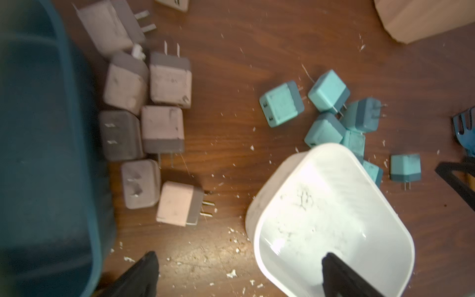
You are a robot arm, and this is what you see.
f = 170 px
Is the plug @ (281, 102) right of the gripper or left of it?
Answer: It's right for the plug @ (281, 102).
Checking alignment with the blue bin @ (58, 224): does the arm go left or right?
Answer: From what I can see, left.
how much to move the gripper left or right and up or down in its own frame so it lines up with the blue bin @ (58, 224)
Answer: Move 18.3 cm to the left and 4.8 cm down.
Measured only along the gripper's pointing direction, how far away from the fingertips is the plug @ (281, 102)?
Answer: Roughly 15.1 cm.
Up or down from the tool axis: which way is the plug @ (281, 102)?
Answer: To aim directly at the plug @ (281, 102), the end effector must shift, in its own frame, up.
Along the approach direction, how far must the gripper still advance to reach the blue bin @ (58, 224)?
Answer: The blue bin @ (58, 224) is 5.9 cm ahead.
